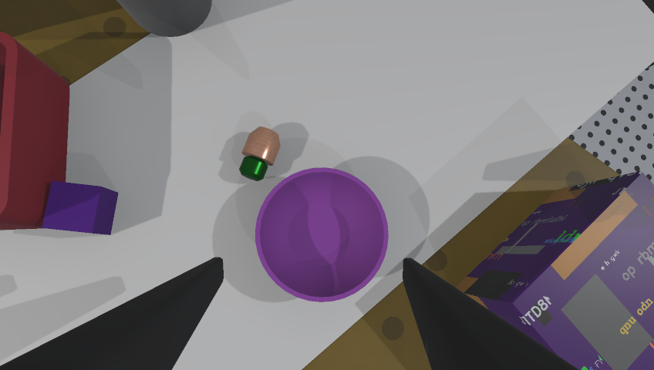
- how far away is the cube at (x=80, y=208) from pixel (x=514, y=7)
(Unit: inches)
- Just about 13.8 in.
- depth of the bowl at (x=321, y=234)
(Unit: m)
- Somewhere near 0.298 m.
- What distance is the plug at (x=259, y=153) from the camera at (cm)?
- 28.3 cm.
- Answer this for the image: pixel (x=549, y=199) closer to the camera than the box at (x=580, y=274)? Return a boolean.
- False
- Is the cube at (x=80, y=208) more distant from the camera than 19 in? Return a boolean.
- False
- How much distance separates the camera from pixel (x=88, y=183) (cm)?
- Around 29.1 cm.
